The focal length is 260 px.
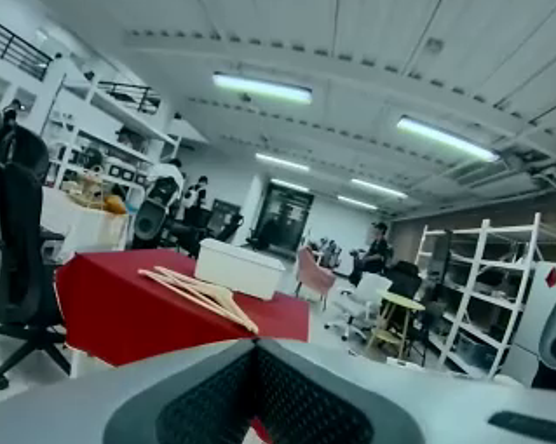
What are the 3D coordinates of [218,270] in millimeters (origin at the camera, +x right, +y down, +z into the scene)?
(-233, 196, 1026)

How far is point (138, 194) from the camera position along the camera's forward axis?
13.538ft

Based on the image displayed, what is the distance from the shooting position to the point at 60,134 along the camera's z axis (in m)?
2.303

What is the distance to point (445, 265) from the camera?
132.97 inches

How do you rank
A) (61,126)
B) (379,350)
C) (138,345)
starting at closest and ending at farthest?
(138,345), (61,126), (379,350)

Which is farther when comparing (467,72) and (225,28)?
(225,28)

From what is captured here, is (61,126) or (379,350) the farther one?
(379,350)

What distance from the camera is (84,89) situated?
2208 mm

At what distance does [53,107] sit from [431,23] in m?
3.779

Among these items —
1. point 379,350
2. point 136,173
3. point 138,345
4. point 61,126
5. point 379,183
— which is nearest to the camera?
point 138,345

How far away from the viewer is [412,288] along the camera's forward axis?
3571 mm

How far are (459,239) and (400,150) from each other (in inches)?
71.13

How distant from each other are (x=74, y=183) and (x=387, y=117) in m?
3.771

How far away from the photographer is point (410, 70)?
2268mm

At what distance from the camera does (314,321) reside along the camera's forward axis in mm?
3596

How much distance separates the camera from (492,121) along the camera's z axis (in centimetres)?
225.7

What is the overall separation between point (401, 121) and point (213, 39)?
7.577 ft

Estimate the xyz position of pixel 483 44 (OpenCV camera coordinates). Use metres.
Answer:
(1.686, -1.389, 1.589)

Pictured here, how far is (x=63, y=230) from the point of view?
1.584m

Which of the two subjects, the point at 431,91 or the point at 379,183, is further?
the point at 379,183

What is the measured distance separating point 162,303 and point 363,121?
377.2 cm

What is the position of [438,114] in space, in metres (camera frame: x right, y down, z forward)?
(1.953, -1.272, 2.815)

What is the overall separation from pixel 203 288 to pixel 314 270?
364.8cm
